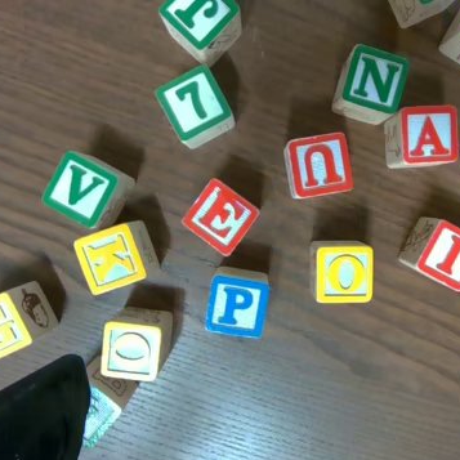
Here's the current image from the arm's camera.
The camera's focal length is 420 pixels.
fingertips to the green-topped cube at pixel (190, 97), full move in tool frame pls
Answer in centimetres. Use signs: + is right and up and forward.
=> (-4.2, 4.1, 14.7)
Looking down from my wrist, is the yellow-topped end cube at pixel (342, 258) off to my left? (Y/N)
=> N
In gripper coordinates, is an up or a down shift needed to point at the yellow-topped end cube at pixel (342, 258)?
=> down
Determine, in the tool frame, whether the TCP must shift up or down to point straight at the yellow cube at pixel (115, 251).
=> down
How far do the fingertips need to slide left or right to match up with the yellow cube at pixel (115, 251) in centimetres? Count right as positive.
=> -8.1
